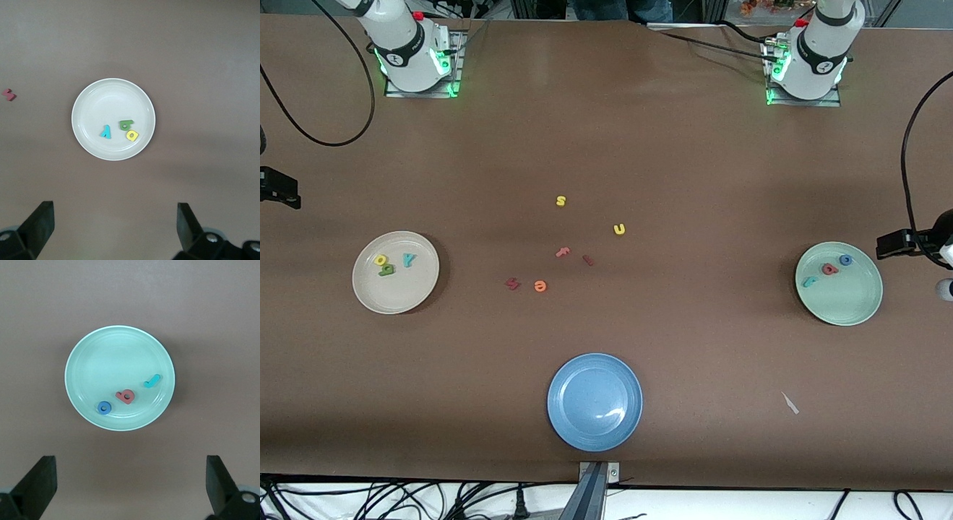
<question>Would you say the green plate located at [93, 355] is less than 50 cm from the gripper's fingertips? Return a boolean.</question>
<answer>True</answer>
